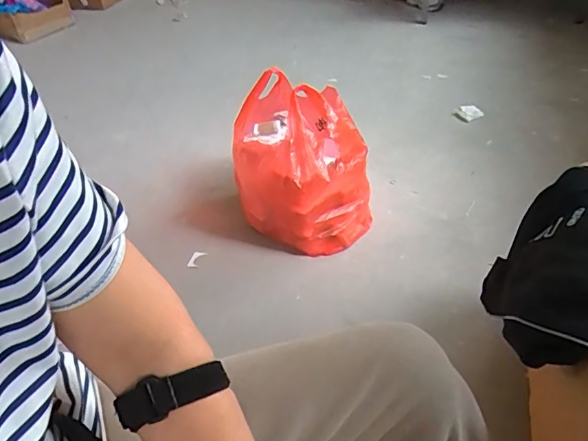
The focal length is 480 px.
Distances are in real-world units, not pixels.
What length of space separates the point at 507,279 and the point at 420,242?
22.34 inches

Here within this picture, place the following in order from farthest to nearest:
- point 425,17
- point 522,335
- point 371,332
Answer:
point 425,17
point 522,335
point 371,332

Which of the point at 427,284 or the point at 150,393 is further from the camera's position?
the point at 427,284

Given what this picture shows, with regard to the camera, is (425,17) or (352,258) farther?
(425,17)

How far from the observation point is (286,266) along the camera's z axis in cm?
126.2

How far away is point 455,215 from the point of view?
136.5cm

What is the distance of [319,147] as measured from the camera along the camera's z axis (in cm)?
125.6

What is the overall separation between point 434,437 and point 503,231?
0.905 metres

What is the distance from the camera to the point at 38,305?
0.757 feet

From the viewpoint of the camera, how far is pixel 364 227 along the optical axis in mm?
1339

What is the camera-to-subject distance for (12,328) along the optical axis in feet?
0.758

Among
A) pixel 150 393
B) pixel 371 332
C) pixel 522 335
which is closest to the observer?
pixel 150 393

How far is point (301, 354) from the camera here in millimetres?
469

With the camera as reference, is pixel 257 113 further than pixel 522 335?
Yes

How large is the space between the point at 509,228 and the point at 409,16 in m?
1.741

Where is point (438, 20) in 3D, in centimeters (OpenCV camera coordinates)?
(71.9, -99.2, 239.1)

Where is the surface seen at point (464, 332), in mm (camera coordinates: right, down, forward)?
(376, 246, 1060)

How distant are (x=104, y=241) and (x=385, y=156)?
1399mm

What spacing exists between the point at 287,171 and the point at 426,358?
76.3cm

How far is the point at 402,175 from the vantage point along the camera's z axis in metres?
1.518

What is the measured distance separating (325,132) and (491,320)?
0.599 metres

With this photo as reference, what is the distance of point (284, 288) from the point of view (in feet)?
4.037

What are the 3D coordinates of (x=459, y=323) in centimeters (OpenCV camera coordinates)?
(37.0, 23.1, 107.3)
